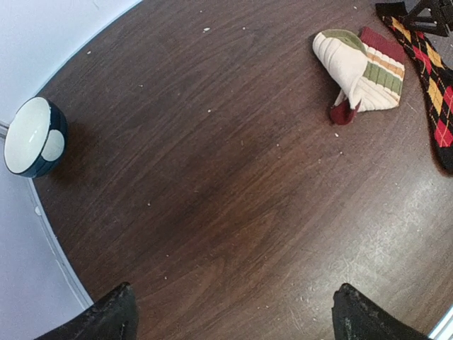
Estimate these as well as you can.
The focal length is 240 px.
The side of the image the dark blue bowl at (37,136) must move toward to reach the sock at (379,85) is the right.
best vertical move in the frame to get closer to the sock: up
